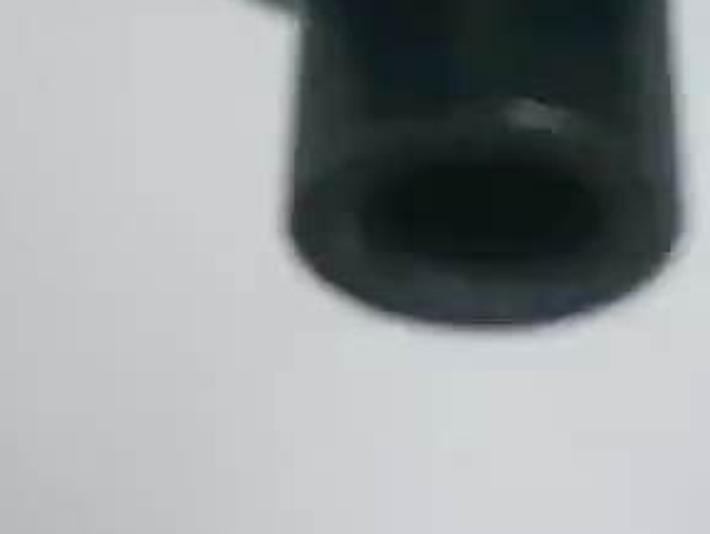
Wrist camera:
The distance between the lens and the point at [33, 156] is 236 mm.
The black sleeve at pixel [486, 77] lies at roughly 63 mm from the camera.
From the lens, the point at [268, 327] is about 254 mm away.
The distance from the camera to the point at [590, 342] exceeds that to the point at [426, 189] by 191 mm.
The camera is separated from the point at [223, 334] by 253 mm.
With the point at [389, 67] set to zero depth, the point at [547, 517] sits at 211 mm.
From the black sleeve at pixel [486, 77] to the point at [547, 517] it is 228 mm.
